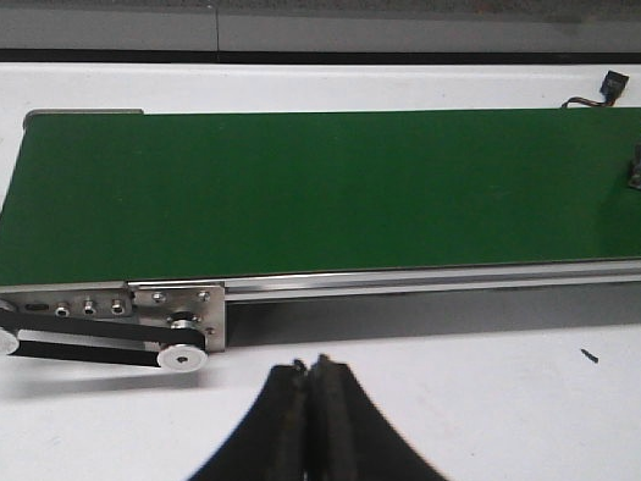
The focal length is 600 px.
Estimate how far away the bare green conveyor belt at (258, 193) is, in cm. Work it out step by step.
Actual span ≈ 39.5 cm
Endpoints: (6, 200), (625, 184)
Span in the image = √((625 − 6)² + (200 − 184)²) = 619 px
Distance = focal length × actual span ÷ span in the image = 600 × 39.5 ÷ 619 = 38.3 cm
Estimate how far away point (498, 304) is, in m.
0.424
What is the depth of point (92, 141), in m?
0.397
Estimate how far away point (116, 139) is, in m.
0.400
